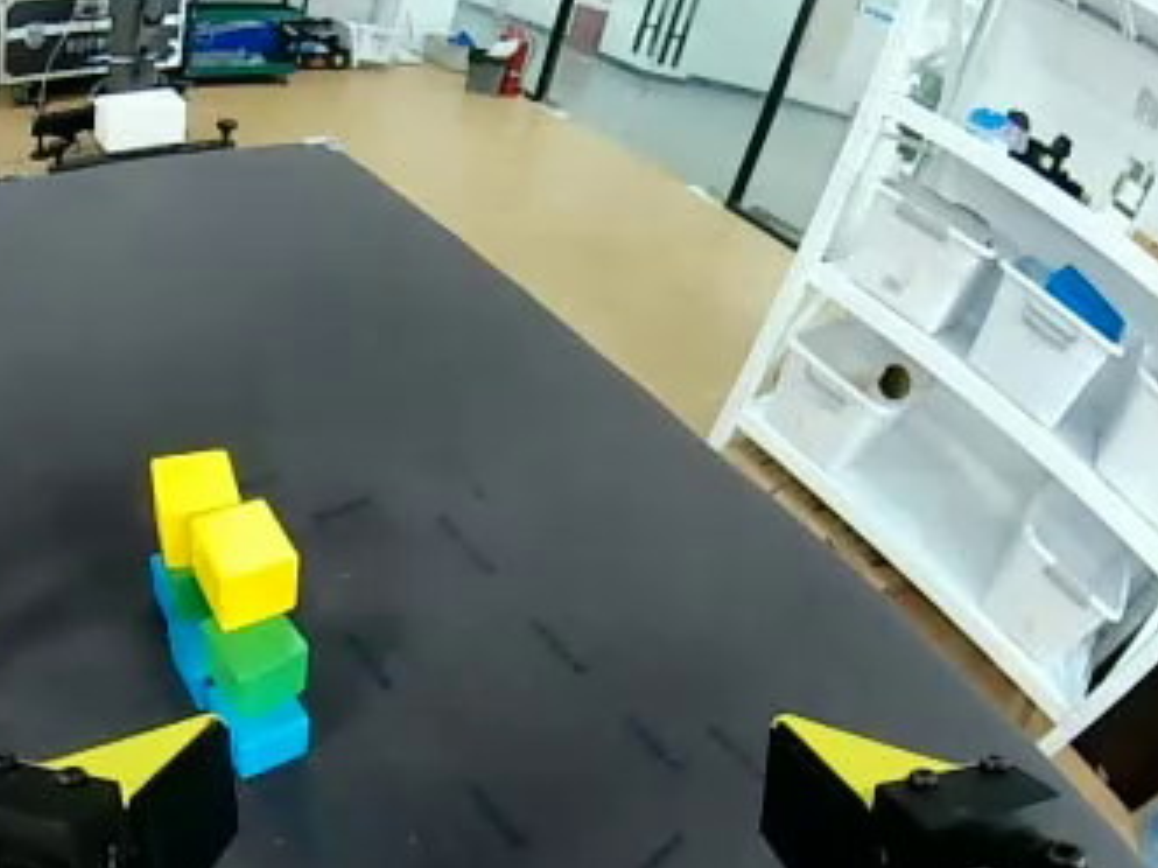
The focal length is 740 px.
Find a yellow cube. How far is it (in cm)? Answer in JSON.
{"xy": [243, 554], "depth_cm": 23.6}
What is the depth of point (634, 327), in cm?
221.8
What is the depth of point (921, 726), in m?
0.367
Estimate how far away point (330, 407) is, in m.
0.444
